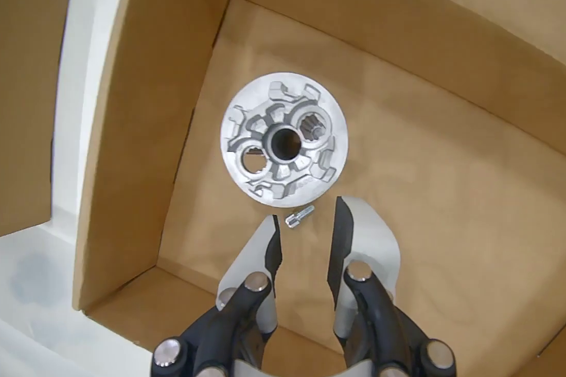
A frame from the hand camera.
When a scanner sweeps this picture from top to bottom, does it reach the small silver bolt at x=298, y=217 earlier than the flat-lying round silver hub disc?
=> no
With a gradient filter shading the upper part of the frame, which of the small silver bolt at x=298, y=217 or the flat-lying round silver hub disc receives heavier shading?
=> the flat-lying round silver hub disc
